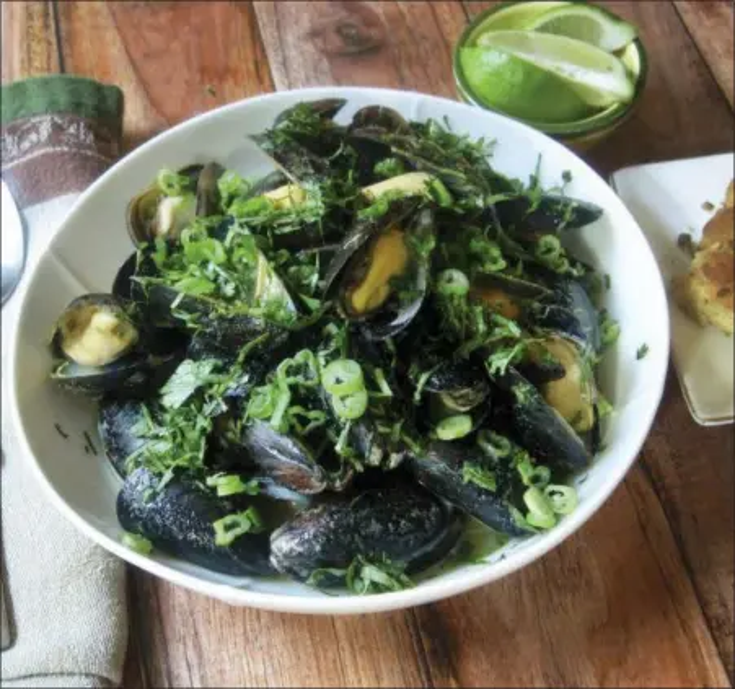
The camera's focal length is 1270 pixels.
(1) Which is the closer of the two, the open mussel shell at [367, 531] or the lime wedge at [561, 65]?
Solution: The open mussel shell.
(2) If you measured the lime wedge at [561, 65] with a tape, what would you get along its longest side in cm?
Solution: ~6.7 cm.
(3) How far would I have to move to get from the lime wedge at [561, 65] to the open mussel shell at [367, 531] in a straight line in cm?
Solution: ~22.9 cm.
